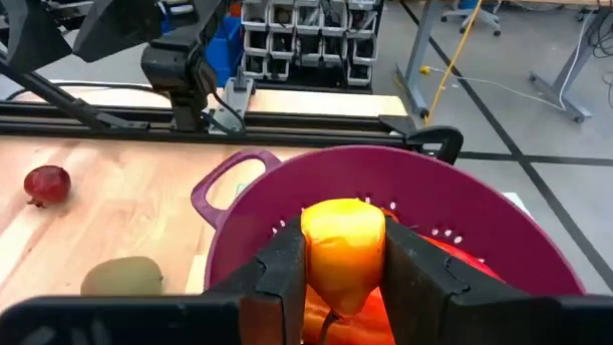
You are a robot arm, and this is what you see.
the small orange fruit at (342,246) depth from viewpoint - 8 centimetres.
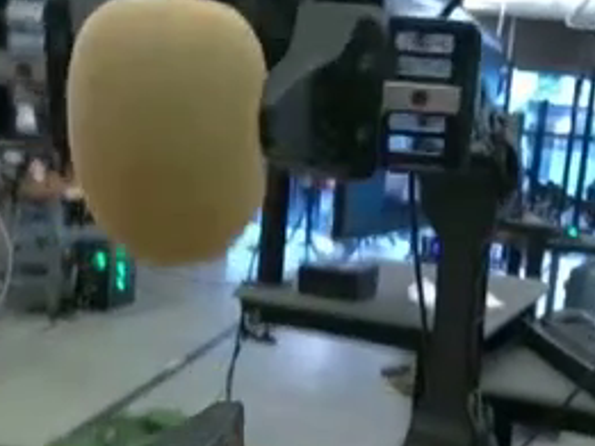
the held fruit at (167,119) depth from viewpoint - 19 centimetres.
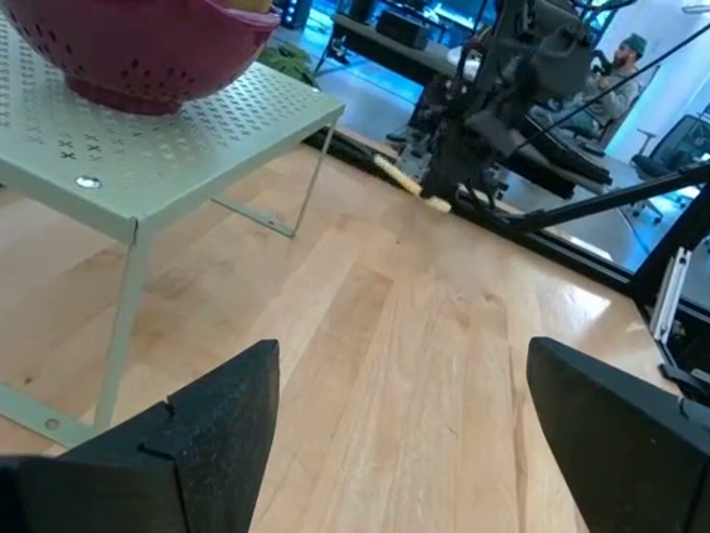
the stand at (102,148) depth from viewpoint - 22 centimetres.
